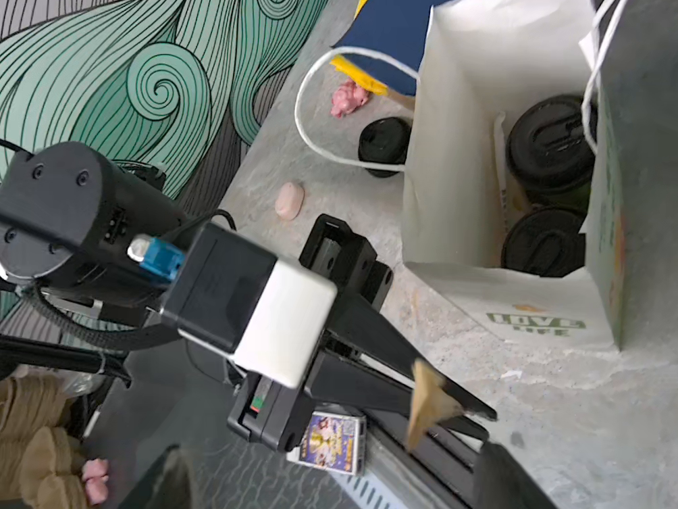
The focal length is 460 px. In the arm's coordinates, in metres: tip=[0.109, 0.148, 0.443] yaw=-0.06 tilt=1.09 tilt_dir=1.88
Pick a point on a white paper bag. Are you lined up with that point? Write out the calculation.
White paper bag: pixel (492, 92)
Where the gripper would land, going straight down: (599, 476)
Error right in the picture ≈ 0.005 m, ignoring height (the point only appears left of the landing spot because of the viewpoint)
Error up in the picture ≈ 0.308 m
Picture right, in the arm's axes = (cos(yaw), sin(yaw)) = (cos(-0.06), sin(-0.06)) = (0.998, -0.060)
Picture up, in the arm's axes = (-sin(yaw), cos(yaw)) = (0.060, 0.998)
Move = error right * picture right + error up * picture up = 0.005 * (0.998, -0.060) + 0.308 * (0.060, 0.998) = (0.023, 0.307) m
Target = tip + move = (0.109, 0.148) + (0.023, 0.307) = (0.132, 0.455) m
Distance to move = sqrt(0.023^2 + 0.307^2) = 0.308 m
Lined up (within 0.02 m)? 0.308 >= 0.02, so no
